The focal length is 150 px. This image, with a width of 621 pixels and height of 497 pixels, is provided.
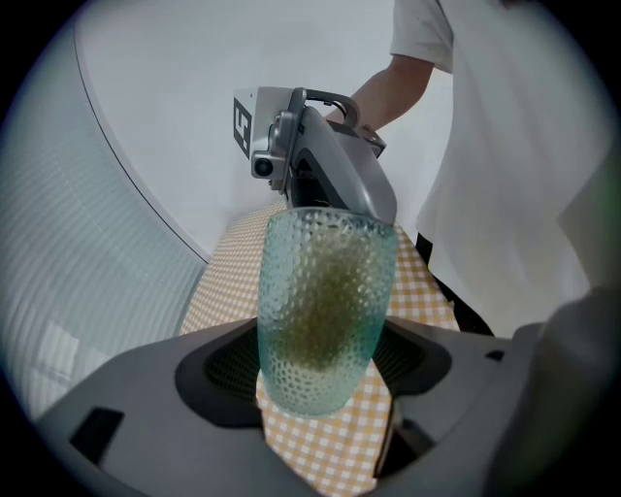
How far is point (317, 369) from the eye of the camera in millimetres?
70

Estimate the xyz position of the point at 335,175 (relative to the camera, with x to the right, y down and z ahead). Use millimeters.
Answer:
(11, -35, 66)

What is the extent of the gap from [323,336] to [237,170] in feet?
2.004

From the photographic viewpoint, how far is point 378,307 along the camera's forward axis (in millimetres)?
76

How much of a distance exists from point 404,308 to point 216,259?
53.7 cm

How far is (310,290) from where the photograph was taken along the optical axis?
0.070m

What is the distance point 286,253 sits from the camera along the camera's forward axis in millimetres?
72

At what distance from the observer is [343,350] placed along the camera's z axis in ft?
0.231

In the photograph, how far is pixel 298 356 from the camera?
70 mm

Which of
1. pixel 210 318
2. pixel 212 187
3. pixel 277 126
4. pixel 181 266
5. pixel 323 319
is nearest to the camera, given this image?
pixel 323 319

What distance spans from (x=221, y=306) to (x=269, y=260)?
0.323 metres

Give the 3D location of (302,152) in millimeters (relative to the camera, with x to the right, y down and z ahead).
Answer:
(-7, -68, 93)

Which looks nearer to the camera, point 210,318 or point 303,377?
point 303,377

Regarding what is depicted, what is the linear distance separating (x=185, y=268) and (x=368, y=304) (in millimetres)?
553

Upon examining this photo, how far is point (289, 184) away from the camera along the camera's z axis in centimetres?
12.6

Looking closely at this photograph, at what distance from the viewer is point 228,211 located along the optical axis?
0.613 m

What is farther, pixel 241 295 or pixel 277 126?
pixel 241 295
